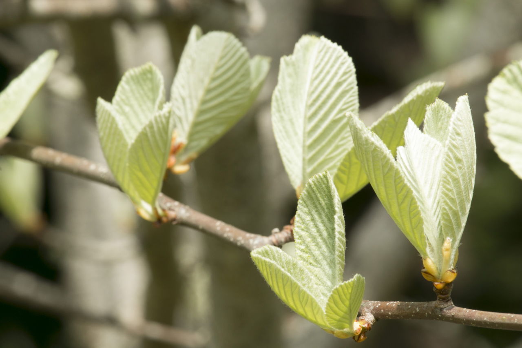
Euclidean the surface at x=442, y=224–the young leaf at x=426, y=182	13 millimetres
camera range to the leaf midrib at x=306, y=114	252 millimetres
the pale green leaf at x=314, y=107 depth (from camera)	252 millimetres
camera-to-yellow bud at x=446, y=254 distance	225 millimetres
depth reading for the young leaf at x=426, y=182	224 millimetres
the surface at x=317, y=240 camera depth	226 millimetres
